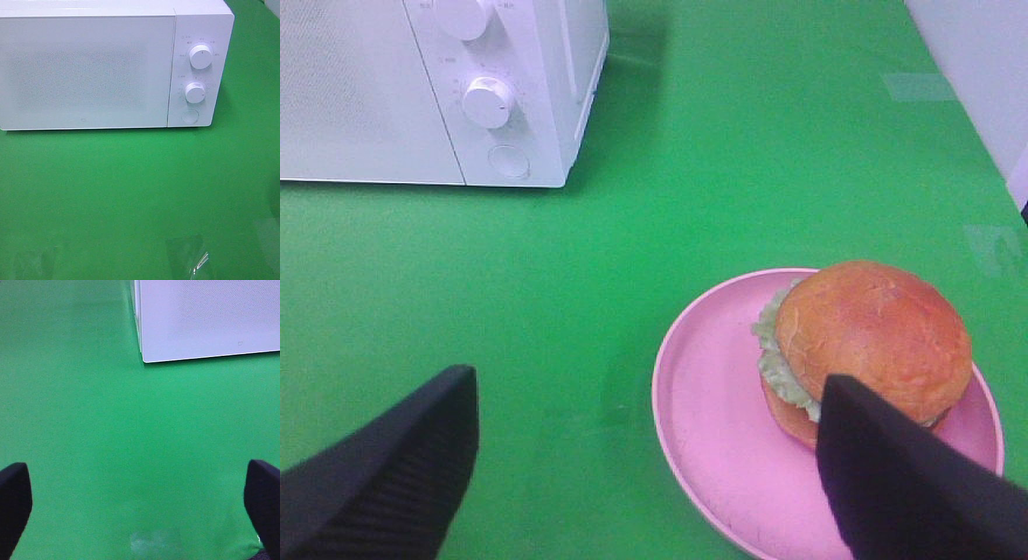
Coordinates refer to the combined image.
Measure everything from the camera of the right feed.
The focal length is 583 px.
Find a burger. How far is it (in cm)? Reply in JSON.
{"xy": [870, 338], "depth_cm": 30.4}
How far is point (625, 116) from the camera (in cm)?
61.9
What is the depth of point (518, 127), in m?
0.476
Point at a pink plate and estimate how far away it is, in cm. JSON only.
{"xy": [713, 395], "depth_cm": 39.0}
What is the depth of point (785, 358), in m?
0.340
